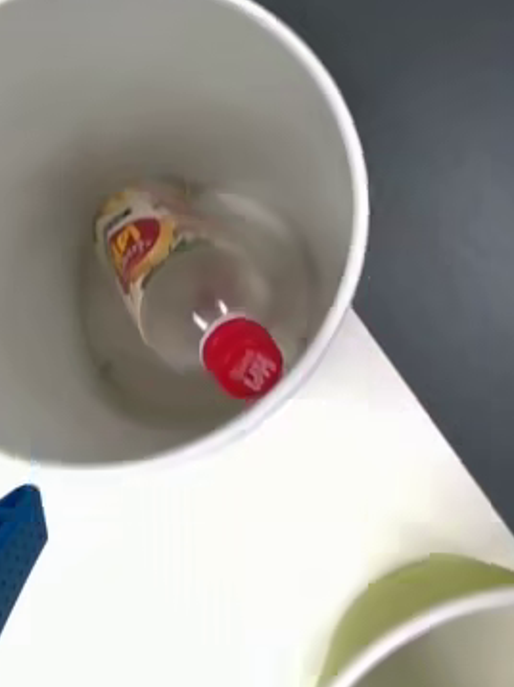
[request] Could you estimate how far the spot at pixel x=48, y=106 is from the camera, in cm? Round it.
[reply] about 38 centimeters
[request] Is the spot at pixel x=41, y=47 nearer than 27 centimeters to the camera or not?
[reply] no
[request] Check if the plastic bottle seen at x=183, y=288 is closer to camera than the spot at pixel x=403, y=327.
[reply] yes
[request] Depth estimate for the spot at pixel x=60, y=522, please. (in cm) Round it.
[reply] about 52 centimeters
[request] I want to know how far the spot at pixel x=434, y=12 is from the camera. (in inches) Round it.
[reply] about 50 inches
